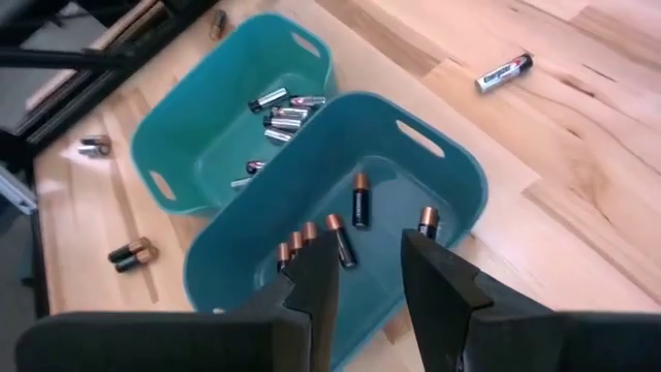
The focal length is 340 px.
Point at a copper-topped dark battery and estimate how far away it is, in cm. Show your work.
Pixel: (334, 222)
Opposite edges: (331, 214), (351, 267)
Apparent span = sqrt((351 - 331)^2 + (267 - 214)^2) = 57 px
Physical span ≈ 4.9 cm
Distance from the camera = focal length * physical span / apparent span = 340 * 4.9 / 57 = 29.2 cm
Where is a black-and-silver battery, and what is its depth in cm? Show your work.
Pixel: (520, 65)
Opposite edges: (478, 87), (531, 59)
Apparent span = sqrt((531 - 478)^2 + (87 - 59)^2) = 60 px
Physical span ≈ 5.2 cm
Distance from the camera = focal length * physical span / apparent span = 340 * 5.2 / 60 = 29.5 cm
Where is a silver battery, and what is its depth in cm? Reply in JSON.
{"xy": [276, 134], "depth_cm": 36.5}
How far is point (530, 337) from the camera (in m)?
0.043
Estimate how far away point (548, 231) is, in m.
0.248
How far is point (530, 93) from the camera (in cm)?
29.6
